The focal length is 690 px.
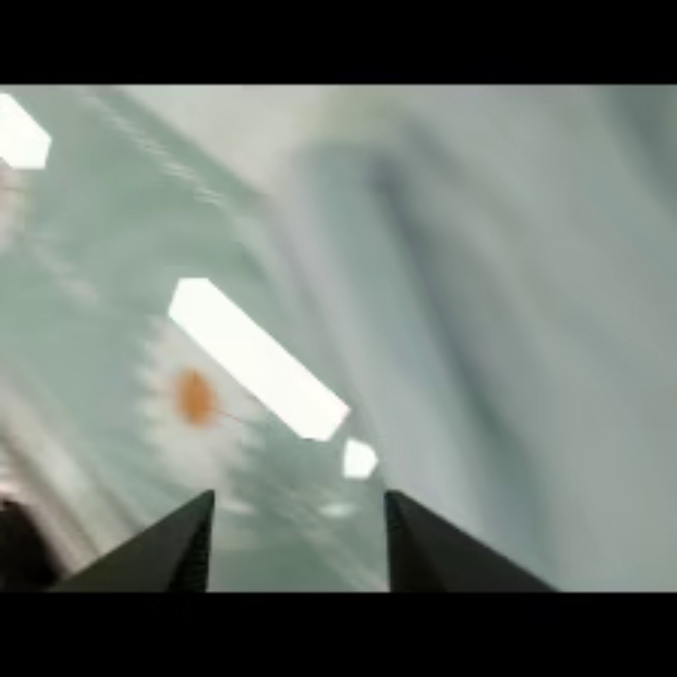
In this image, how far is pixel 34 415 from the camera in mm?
622

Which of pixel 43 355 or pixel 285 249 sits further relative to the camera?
pixel 43 355

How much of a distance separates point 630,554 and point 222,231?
0.887 ft

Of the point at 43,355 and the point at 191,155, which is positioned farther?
the point at 43,355

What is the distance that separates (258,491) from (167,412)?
9.8 cm

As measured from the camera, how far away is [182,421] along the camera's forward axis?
474 mm

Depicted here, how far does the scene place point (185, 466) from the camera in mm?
482

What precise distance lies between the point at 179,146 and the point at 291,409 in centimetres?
17.4

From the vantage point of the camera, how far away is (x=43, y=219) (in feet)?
1.811

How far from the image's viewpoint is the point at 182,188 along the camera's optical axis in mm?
425

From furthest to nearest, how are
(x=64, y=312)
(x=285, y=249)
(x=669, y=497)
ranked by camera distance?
(x=64, y=312) → (x=285, y=249) → (x=669, y=497)

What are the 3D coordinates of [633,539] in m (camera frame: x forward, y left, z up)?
(0.276, -0.135, -0.065)

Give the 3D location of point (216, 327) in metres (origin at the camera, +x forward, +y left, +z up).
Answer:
(0.432, 0.049, 0.030)

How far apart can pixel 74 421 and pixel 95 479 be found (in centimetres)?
5.1

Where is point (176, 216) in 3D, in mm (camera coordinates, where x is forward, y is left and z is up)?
(435, 74, 101)

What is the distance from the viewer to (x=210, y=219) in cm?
41.4

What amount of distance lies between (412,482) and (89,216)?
0.312 m

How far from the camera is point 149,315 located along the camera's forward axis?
0.478 metres

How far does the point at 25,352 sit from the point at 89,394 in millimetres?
101

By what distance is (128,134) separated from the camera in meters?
0.453

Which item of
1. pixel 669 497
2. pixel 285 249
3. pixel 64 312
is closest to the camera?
pixel 669 497

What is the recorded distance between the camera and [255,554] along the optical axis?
17.25 inches
